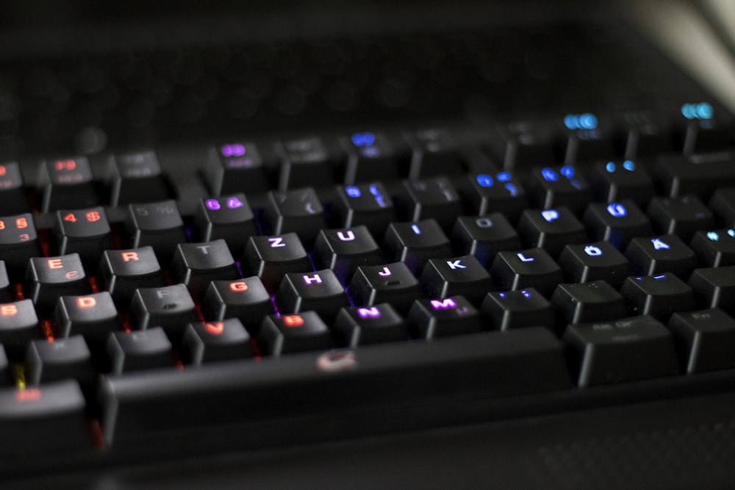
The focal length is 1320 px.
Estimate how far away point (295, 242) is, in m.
0.36
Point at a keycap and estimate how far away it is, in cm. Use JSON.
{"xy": [331, 383], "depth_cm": 31.5}
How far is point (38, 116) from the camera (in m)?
0.43
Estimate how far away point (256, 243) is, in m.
0.35
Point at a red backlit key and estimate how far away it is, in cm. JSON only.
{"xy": [54, 280], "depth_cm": 33.3}
